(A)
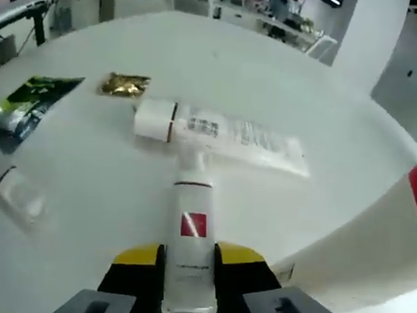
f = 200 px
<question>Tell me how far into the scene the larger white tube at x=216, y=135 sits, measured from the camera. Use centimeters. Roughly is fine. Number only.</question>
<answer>18</answer>
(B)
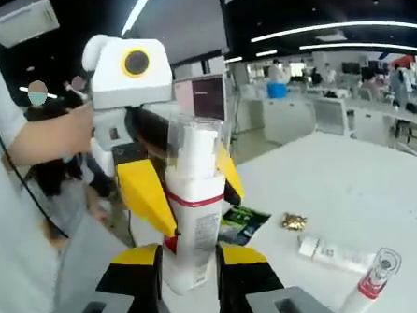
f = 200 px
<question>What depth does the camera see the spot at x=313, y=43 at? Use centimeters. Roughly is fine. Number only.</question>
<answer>430</answer>
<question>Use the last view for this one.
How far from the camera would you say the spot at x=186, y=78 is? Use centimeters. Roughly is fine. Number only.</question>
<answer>83</answer>
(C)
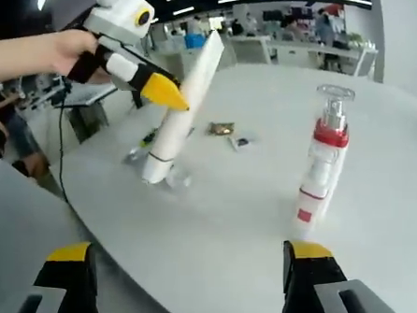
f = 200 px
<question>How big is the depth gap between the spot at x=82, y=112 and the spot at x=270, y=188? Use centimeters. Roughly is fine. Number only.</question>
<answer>123</answer>
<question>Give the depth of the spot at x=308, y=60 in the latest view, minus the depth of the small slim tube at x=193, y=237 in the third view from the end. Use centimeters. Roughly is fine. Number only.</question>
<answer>180</answer>
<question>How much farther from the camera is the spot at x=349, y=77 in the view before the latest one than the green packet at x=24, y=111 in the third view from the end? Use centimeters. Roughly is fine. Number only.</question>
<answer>376</answer>
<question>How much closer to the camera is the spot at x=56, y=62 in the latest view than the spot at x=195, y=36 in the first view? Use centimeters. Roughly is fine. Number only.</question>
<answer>31</answer>
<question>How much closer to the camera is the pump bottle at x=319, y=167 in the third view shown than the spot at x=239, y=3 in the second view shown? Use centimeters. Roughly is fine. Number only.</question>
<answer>299</answer>
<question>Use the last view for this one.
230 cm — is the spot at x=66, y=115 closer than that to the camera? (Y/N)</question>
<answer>Y.</answer>
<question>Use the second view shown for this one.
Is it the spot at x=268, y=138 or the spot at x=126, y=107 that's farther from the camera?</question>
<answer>spot at x=268, y=138</answer>
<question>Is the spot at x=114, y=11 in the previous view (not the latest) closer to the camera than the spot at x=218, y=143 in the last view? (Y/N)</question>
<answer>N.</answer>
